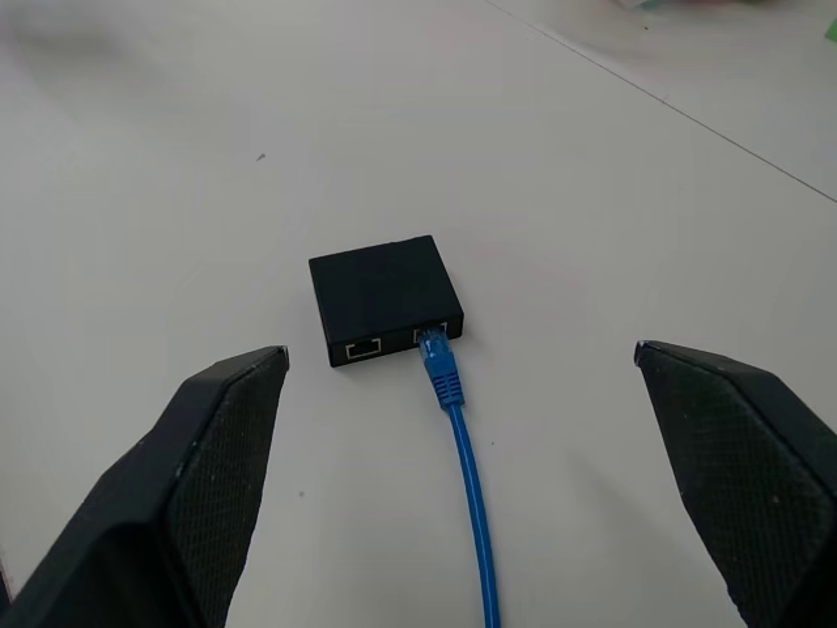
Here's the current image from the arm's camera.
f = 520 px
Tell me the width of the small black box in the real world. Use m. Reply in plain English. 0.052 m wide.
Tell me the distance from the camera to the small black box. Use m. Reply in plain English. Roughly 0.204 m.
